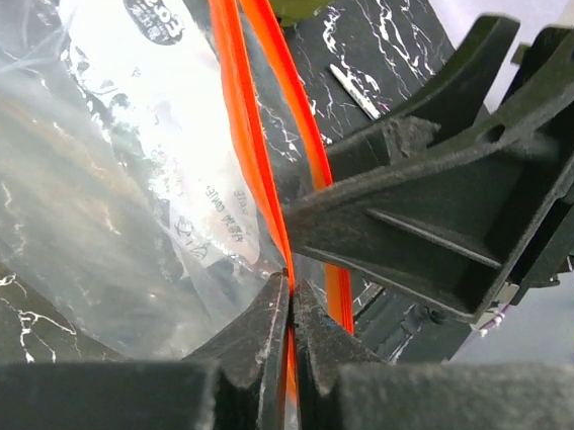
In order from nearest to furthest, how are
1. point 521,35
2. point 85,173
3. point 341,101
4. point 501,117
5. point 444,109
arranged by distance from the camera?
1. point 501,117
2. point 444,109
3. point 85,173
4. point 341,101
5. point 521,35

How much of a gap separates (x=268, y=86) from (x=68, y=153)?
217mm

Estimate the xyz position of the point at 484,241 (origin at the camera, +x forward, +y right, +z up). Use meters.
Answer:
(0.152, 0.070, -0.009)

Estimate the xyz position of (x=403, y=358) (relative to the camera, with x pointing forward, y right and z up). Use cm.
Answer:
(48.9, 13.3, -16.3)

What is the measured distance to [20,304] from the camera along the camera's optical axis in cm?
31.3

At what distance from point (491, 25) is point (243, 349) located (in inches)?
6.45

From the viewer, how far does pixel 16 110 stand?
33.1cm

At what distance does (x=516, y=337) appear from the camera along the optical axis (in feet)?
2.004

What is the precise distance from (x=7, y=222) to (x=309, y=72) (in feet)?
1.126

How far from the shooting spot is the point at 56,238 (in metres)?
0.332

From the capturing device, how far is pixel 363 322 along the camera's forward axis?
0.475m

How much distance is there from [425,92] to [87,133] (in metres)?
0.271

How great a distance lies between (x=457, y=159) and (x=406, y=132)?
50 millimetres

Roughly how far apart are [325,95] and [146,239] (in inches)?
10.85

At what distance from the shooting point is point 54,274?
327 mm

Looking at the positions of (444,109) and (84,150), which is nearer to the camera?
(444,109)

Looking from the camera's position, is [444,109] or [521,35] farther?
[521,35]

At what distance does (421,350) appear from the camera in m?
0.505

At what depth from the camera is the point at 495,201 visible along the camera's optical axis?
148 mm

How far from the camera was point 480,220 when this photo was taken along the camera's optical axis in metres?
0.151

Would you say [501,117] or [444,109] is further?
[444,109]

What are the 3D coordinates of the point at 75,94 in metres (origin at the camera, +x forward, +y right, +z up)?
(0.350, -0.167, 0.095)

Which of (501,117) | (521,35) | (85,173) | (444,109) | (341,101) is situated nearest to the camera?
(501,117)
